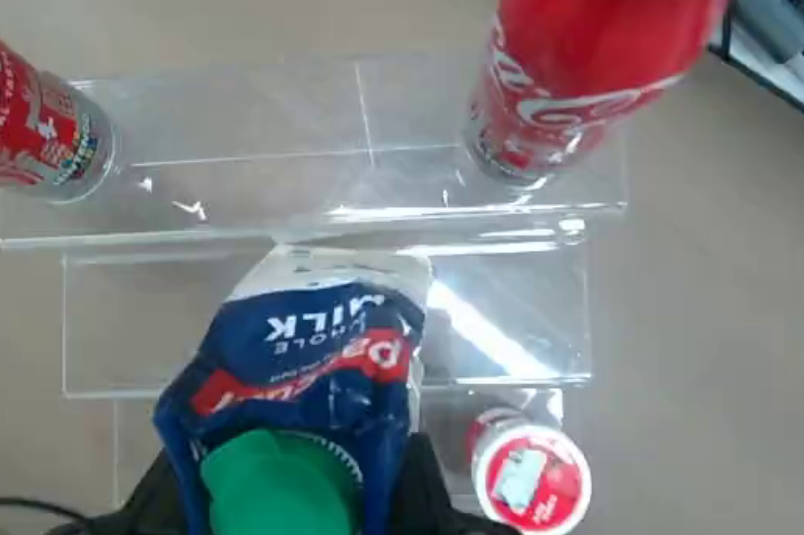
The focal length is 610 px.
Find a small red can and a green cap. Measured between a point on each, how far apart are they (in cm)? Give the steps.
Small red can: pixel (526, 474), depth ≈ 28.7 cm
Green cap: pixel (281, 509), depth ≈ 9.9 cm
Offset across the image ≈ 11.5 cm
Depth offset = 28.7 - 9.9 = 18.8 cm
Distance = √(offset across the image² + depth offset²) = √(11.5² + 18.8²) = 22.0 cm
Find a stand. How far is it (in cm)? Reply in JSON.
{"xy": [319, 208], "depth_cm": 26.6}
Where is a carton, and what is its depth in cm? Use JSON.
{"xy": [302, 420], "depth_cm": 10.3}
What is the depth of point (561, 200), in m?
0.26
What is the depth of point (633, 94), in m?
0.14
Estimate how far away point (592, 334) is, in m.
0.40
